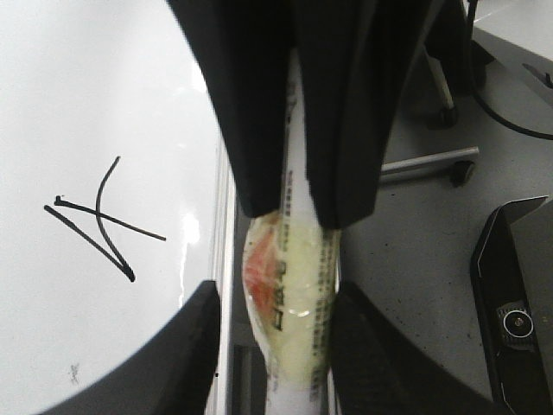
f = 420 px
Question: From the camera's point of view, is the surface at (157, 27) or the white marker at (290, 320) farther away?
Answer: I think the surface at (157, 27).

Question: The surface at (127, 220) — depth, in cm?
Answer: The surface at (127, 220) sits about 30.5 cm away.

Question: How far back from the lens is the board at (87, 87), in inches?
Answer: Estimated at 13.2 in.

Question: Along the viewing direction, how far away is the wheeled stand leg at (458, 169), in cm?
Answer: About 115.0 cm.

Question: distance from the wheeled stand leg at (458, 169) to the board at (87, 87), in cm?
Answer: It comes to 103.3 cm.

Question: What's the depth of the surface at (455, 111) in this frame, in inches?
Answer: It's 46.6 in away.

